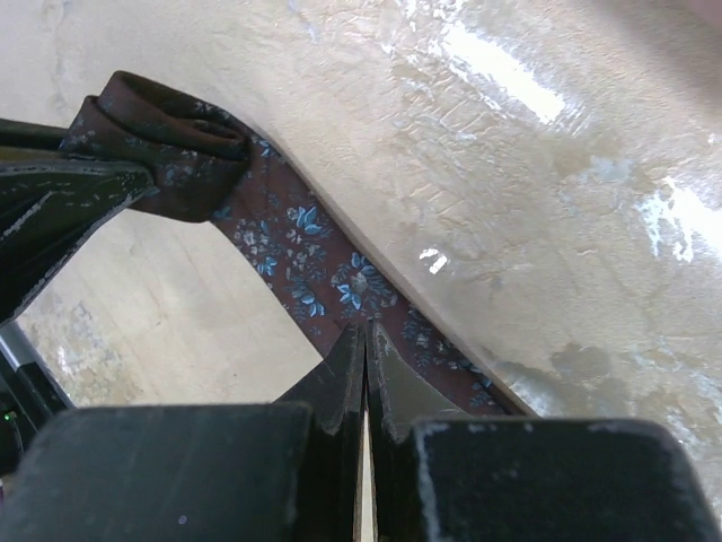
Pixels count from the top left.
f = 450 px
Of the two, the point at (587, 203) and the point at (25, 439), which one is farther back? point at (25, 439)
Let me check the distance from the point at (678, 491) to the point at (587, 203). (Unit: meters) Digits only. 0.142
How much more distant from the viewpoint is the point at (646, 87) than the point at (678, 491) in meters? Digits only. 0.111
